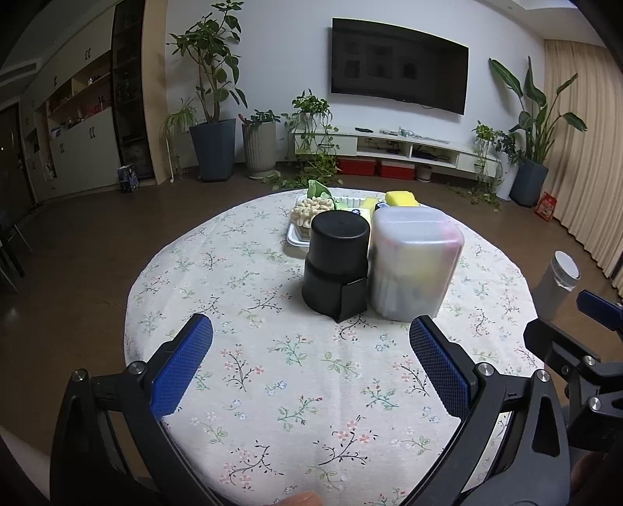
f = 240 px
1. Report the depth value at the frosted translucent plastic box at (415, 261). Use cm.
The frosted translucent plastic box at (415, 261) sits about 24.2 centimetres away.
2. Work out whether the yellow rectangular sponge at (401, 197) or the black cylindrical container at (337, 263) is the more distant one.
It would be the yellow rectangular sponge.
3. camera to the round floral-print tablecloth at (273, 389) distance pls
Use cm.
Roughly 21.8 centimetres.
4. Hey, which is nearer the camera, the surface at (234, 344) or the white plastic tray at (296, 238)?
The surface at (234, 344), I think.
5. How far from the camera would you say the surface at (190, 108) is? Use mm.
Its depth is about 1757 millimetres.
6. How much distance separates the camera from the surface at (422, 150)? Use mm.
Close to 2001 millimetres.
